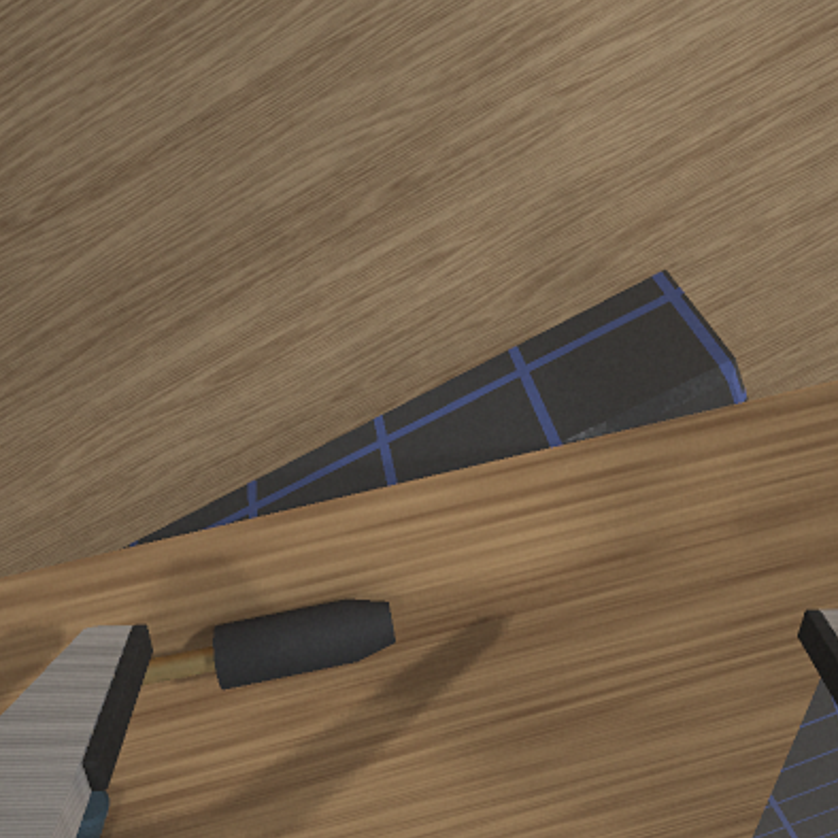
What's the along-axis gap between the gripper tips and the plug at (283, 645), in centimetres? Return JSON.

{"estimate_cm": 1.9}

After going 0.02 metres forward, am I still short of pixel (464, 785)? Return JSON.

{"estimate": true}

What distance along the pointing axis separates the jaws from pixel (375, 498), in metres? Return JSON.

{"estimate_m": 0.025}

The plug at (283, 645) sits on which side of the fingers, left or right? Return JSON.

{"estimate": "left"}

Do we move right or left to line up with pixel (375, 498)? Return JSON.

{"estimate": "left"}

